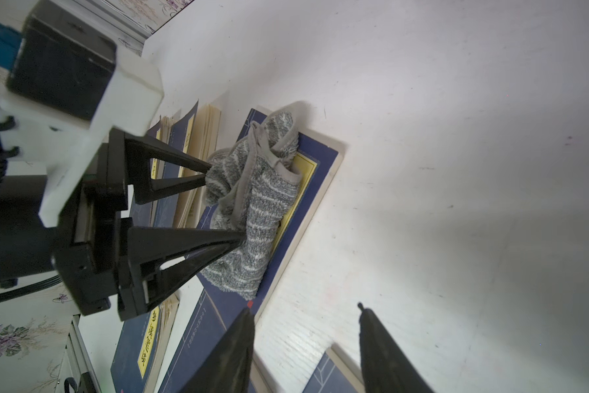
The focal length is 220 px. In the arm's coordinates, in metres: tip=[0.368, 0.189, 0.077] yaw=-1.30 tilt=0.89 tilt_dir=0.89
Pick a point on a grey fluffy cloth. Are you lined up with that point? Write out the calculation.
Grey fluffy cloth: pixel (253, 184)
Spot straight below the gripper: (360, 294)
Offset right in the picture ≈ -0.081 m
Offset up in the picture ≈ 0.079 m
Picture right, in the arm's axes = (cos(yaw), sin(yaw)) = (cos(-1.30), sin(-1.30)) = (0.267, -0.964)
Picture up, in the arm's axes = (-sin(yaw), cos(yaw)) = (0.964, 0.267)
Move = offset right × picture right + offset up × picture up = -0.081 × (0.267, -0.964) + 0.079 × (0.964, 0.267) = (0.055, 0.099) m
Target = tip + move = (0.368, 0.189) + (0.055, 0.099) = (0.423, 0.288) m
Distance to move = √(0.055² + 0.099²) = 0.113 m
Lined up (within 0.02 m)? 0.113 ≥ 0.02, so no
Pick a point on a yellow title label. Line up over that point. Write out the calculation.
Yellow title label: pixel (150, 333)
Spot straight below the gripper: (360, 294)
Offset right in the picture ≈ -0.296 m
Offset up in the picture ≈ -0.079 m
Picture right, in the arm's axes = (cos(yaw), sin(yaw)) = (cos(-1.30), sin(-1.30)) = (0.267, -0.964)
Picture up, in the arm's axes = (-sin(yaw), cos(yaw)) = (0.964, 0.267)
Move = offset right × picture right + offset up × picture up = -0.296 × (0.267, -0.964) + (-0.079) × (0.964, 0.267) = (-0.155, 0.264) m
Target = tip + move = (0.368, 0.189) + (-0.155, 0.264) = (0.213, 0.453) m
Distance to move = √((-0.155)² + 0.264²) = 0.306 m
Lined up before moving (within 0.02 m)? 0.306 ≥ 0.02, so no
